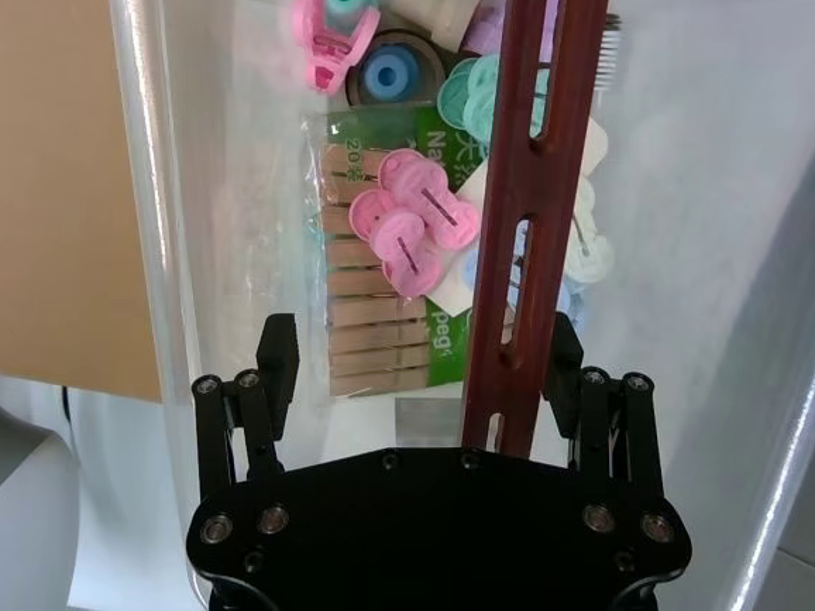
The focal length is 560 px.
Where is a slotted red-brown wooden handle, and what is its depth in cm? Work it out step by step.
Pixel: (530, 188)
Edge pixels: (487, 182), (573, 196)
Size in the image = sqrt((573 - 487)^2 + (196 - 182)^2) = 87 px
Real size: about 1.9 cm
Depth = focal length * real size / size in the image = 560 * 1.9 / 87 = 12.2 cm
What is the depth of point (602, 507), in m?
0.11
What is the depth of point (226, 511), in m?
0.11
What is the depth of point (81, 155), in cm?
33.5
